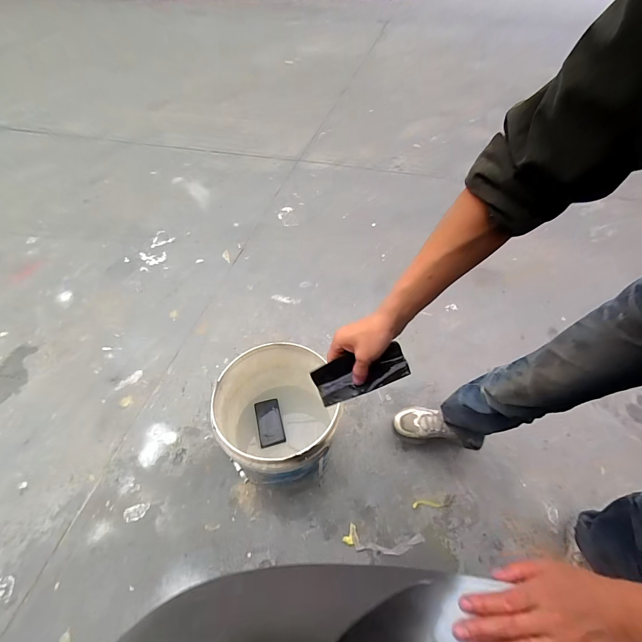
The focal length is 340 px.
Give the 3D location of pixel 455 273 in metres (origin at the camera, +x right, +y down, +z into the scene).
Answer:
(0.173, -0.061, 0.439)

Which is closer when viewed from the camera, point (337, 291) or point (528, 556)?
point (528, 556)

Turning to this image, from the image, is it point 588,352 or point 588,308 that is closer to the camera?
point 588,352

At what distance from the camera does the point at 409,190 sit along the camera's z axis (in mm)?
1987

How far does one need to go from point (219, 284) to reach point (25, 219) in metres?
1.374

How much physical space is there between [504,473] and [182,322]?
4.202 feet

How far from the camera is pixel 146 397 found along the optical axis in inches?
47.50

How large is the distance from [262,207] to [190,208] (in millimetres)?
411

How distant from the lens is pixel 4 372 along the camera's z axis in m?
1.271

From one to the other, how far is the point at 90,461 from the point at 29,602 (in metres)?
0.338

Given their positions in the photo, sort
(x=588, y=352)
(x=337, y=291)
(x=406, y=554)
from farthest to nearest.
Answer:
(x=337, y=291), (x=406, y=554), (x=588, y=352)

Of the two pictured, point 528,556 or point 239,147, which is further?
point 239,147

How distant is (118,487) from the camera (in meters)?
1.013

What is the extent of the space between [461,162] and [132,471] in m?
2.247

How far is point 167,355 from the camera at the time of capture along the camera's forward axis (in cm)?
131.7

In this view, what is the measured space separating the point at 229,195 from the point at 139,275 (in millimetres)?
730

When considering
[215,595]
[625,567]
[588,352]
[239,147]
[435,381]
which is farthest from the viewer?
[239,147]

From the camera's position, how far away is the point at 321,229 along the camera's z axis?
6.016 feet

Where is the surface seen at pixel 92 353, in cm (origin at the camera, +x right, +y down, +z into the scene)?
(-87.5, 12.3, 131.1)

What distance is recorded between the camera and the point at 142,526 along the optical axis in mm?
944

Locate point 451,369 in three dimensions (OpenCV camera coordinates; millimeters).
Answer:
(483, 180, 1265)

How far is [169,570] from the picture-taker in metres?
0.879

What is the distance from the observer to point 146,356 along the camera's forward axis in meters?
1.322
